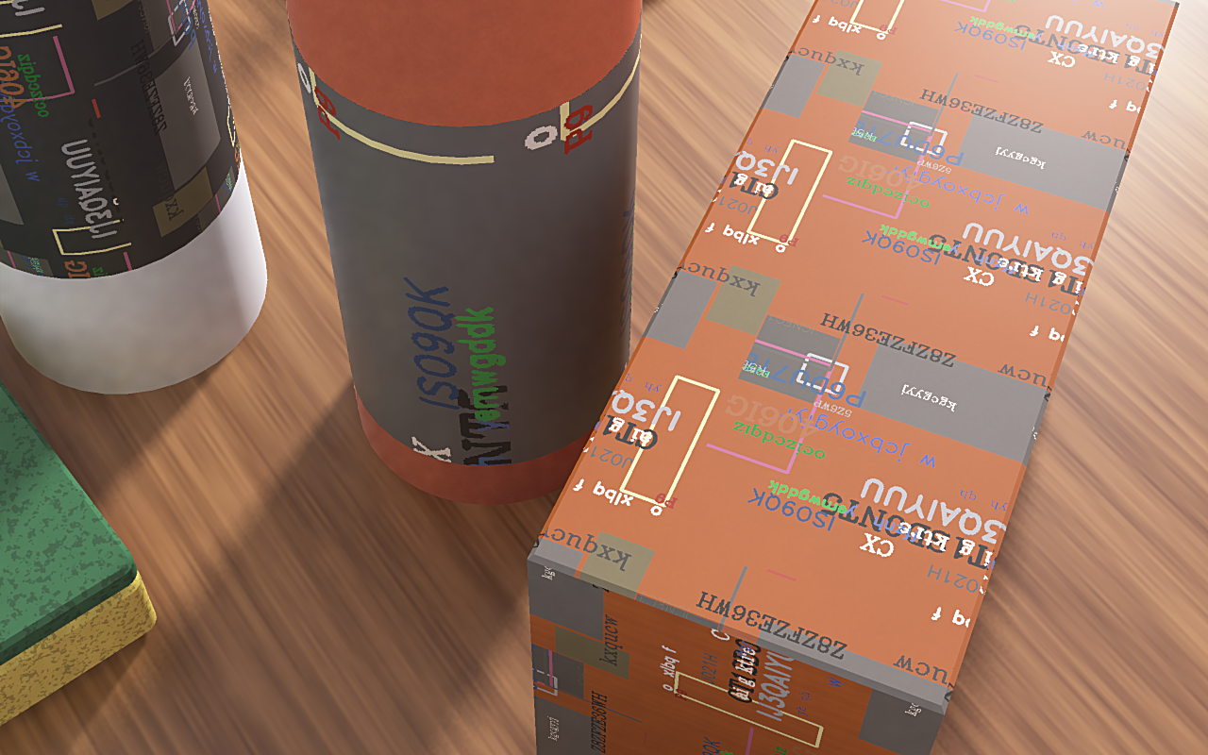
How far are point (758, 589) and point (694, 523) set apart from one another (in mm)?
14

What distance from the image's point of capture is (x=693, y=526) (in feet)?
0.839

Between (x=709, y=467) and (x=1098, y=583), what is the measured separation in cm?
13.4

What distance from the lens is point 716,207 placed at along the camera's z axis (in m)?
0.293

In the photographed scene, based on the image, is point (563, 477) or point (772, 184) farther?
point (563, 477)

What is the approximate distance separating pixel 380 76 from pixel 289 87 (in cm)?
17.8

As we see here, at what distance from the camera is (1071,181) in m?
0.297

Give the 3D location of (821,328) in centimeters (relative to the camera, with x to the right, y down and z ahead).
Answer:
(3.5, -0.8, 27.8)

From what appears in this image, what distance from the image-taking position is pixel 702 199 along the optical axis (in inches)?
16.63

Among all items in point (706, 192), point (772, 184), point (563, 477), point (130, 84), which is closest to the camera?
point (772, 184)

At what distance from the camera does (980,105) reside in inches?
12.11

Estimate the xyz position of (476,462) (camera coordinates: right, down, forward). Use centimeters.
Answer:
(-2.6, 1.7, 35.7)

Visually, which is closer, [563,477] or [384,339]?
[384,339]

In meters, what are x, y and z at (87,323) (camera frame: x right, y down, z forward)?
(-0.108, -0.011, 0.366)

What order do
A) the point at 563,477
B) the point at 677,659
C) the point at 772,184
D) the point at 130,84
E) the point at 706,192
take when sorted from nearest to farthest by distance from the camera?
the point at 677,659, the point at 772,184, the point at 130,84, the point at 563,477, the point at 706,192

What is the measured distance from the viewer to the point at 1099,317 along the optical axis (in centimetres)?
40.2

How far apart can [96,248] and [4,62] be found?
2.01 inches

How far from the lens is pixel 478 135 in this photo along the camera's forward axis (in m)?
0.281

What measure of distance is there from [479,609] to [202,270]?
9.3 centimetres

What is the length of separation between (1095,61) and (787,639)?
0.132 metres

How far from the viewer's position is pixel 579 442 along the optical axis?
14.33 inches

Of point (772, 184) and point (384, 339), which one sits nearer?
point (772, 184)

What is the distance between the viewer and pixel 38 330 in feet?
1.223
